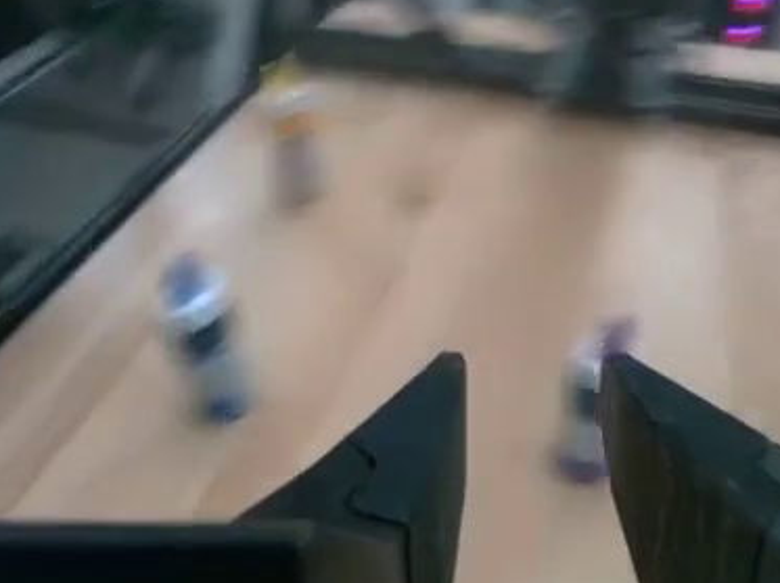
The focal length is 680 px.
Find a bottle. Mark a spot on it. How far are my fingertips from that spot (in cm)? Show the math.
Where the fingertips would meet: at (522, 399), depth ≈ 10.9 cm
Bottle: at (197, 314), depth ≈ 35.2 cm
Forward = object depth − fingertip depth = 35.2 − 10.9 = 24.3 cm
Right of the fingertips ≈ -14.5 cm
Down from the fingertips ≈ -0.3 cm
Total distance = √(forward² + right² + down²) = √(24.3² + (-14.5)² + (-0.3)²) = 28.3 cm
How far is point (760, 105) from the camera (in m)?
0.668
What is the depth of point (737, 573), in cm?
6.3
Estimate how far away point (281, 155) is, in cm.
53.7
